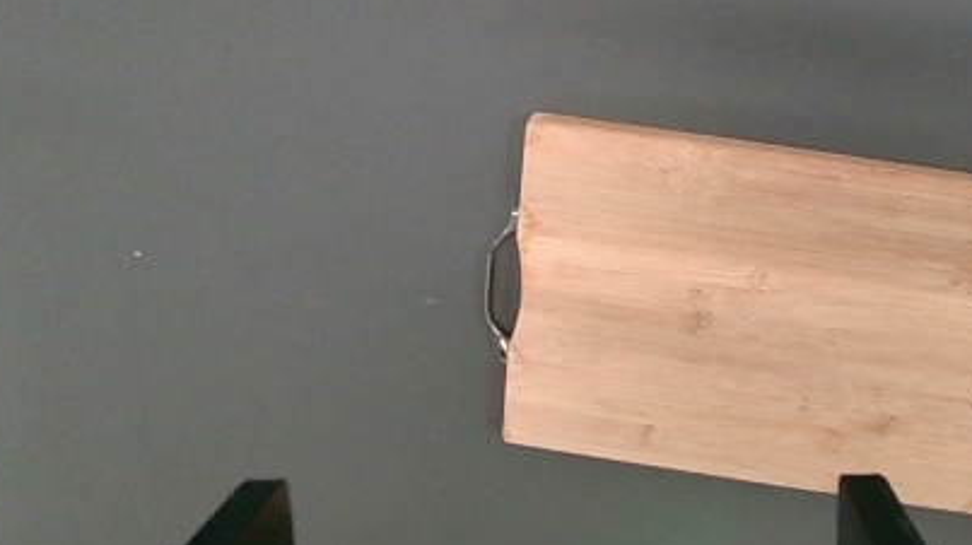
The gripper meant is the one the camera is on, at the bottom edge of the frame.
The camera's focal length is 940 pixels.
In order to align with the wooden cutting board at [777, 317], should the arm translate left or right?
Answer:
Right
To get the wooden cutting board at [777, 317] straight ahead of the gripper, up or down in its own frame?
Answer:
Down
